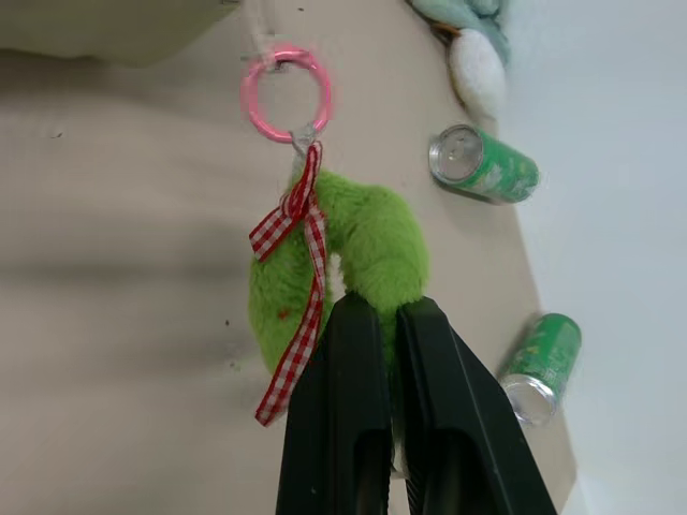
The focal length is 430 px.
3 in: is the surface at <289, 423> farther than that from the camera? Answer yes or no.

no

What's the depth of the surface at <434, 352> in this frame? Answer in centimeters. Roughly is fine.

7 cm

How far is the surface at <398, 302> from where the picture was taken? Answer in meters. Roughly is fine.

0.09 m

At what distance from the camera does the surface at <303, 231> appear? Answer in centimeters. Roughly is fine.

12 cm

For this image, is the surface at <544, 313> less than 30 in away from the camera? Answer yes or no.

yes

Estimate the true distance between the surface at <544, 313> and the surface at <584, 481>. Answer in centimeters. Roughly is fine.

22 cm

